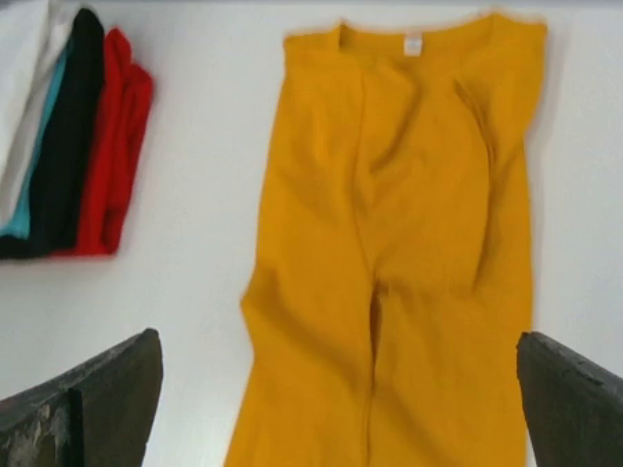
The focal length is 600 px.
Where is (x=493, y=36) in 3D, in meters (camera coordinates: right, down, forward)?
(0.142, -0.152, 0.460)

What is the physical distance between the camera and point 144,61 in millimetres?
592

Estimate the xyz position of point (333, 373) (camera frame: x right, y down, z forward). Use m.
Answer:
(0.016, 0.099, 0.416)

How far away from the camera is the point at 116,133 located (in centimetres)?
55.1

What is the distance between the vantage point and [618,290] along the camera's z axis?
14.70 inches

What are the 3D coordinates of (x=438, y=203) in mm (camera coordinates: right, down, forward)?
(92, -21, 427)

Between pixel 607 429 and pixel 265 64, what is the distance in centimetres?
48.9

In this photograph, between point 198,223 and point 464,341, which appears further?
point 198,223

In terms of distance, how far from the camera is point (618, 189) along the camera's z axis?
394mm

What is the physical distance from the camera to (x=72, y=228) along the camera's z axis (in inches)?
20.73

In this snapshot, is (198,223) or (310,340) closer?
(310,340)

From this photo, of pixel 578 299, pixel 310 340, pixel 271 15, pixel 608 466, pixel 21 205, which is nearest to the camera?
pixel 608 466

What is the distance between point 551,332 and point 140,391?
31.7 centimetres

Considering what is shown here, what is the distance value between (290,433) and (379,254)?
0.462 ft

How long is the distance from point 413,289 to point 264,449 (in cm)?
15.5

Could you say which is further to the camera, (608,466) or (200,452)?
(200,452)

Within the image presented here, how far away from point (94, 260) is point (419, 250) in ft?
0.95

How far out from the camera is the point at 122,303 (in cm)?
50.9

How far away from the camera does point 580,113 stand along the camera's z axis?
16.59 inches

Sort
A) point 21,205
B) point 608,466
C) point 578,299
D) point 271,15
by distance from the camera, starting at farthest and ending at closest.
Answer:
point 271,15 → point 21,205 → point 578,299 → point 608,466

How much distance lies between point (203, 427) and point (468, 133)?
0.29m

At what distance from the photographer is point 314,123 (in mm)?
487

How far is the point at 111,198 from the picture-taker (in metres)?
0.54
